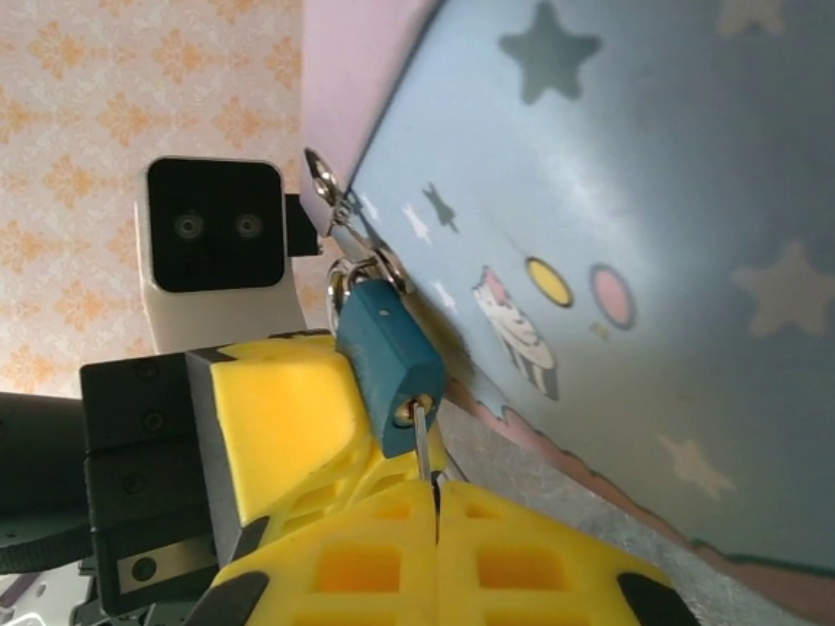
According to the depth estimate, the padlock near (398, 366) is 10.2 cm from the camera.
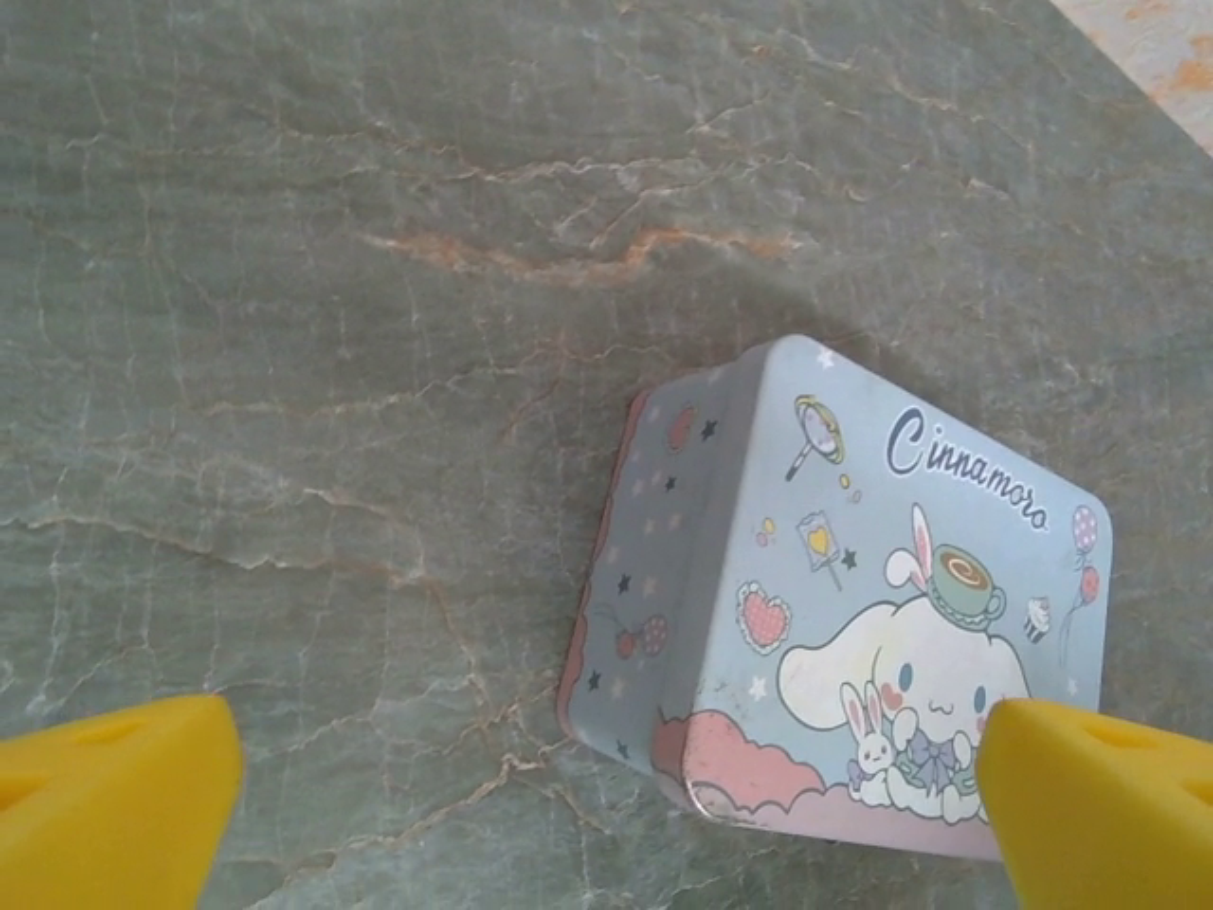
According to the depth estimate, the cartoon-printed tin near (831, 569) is 20.3 cm from the camera.
